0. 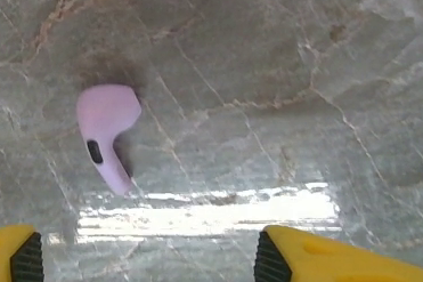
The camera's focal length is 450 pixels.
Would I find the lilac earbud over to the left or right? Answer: Left
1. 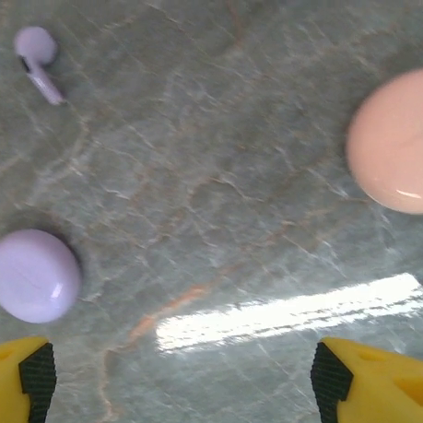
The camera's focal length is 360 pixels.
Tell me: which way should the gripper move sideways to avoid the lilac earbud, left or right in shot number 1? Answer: Right
